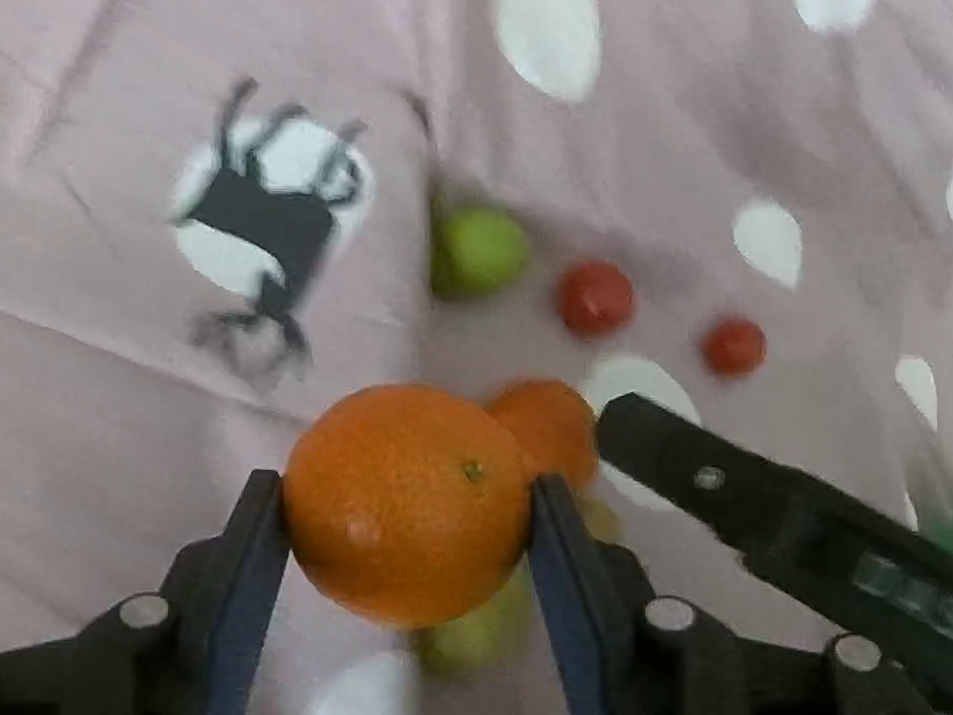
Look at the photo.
Operator: What does the orange at (409,503) measure across?
Robot: 4.2 cm.
Operator: Work out how far the orange at (409,503) is from the camera's viewpoint.
Robot: 9.7 cm.
